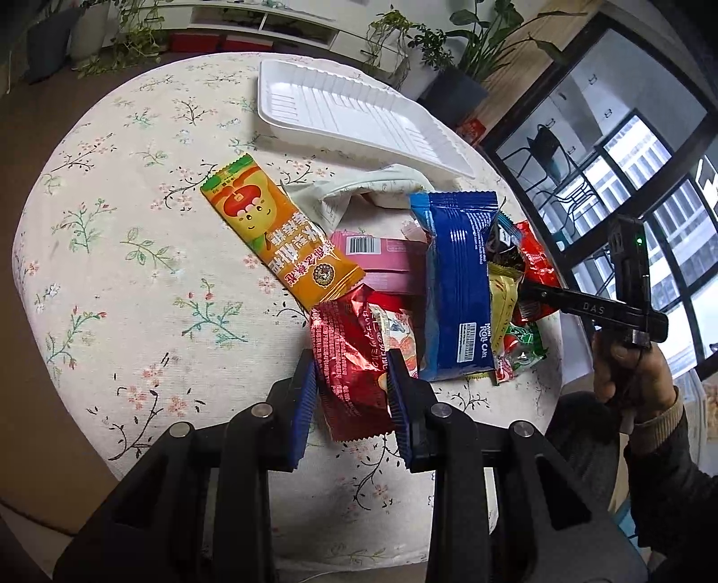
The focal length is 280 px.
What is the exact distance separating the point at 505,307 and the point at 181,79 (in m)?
0.372

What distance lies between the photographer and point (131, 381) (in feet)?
0.326

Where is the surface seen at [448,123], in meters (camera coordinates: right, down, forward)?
(0.796, -1.338, 1.878)

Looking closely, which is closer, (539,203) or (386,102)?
(386,102)

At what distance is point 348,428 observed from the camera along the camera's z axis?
4.28 inches

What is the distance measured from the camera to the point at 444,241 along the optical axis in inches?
6.46

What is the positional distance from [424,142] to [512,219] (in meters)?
0.169

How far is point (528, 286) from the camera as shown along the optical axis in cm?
22.9

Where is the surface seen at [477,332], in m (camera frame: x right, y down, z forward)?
(0.082, 0.029, 0.164)

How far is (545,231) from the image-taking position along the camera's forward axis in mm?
1901

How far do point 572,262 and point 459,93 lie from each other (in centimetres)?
156.1

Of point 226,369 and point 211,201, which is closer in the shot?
point 226,369

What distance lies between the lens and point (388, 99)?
0.337m

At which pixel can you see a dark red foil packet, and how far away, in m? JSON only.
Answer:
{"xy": [350, 354], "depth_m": 0.110}

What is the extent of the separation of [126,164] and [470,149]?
50.7 centimetres

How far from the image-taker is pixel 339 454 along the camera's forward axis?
5.23 inches

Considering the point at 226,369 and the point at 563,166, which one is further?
the point at 563,166

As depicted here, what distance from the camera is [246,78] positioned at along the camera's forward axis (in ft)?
0.763
